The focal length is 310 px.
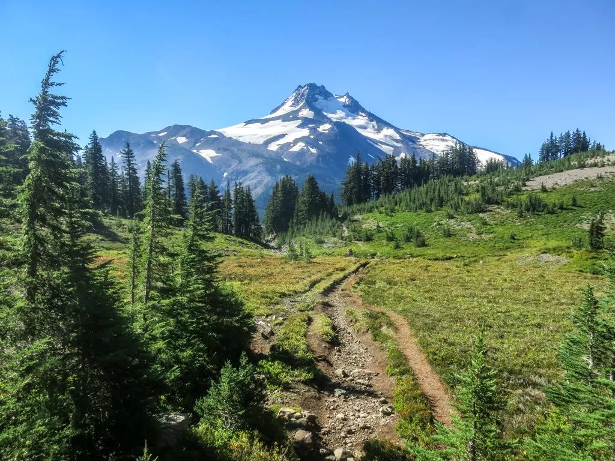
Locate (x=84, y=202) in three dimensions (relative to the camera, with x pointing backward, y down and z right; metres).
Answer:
(-12.42, -1.11, -8.87)

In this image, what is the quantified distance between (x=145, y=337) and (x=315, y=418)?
24.0 feet

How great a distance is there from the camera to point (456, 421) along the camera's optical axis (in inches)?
266

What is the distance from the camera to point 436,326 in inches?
867

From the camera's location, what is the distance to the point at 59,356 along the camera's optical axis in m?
8.90

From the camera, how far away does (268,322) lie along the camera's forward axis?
24031 millimetres

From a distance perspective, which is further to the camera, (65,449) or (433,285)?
(433,285)

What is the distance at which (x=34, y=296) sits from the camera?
980 centimetres

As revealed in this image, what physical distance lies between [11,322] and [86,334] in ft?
6.34

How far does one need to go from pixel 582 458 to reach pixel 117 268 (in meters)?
42.0

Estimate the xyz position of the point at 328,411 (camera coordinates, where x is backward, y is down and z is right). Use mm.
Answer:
(-13477, 7811, 894)

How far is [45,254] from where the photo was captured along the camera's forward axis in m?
10.5

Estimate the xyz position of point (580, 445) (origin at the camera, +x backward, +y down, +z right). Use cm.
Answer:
(-699, 480, 611)

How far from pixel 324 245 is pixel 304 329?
173ft

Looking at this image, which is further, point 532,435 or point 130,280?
point 130,280

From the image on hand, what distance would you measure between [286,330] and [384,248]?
4626 cm

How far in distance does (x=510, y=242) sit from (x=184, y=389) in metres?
62.7

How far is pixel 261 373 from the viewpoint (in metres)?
16.0

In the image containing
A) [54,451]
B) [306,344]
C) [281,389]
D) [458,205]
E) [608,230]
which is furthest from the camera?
[458,205]

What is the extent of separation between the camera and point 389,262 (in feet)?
169

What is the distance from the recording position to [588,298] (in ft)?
31.6

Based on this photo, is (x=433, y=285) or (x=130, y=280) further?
(x=433, y=285)

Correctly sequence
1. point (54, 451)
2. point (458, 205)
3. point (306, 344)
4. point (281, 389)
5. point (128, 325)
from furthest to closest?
point (458, 205) → point (306, 344) → point (281, 389) → point (128, 325) → point (54, 451)
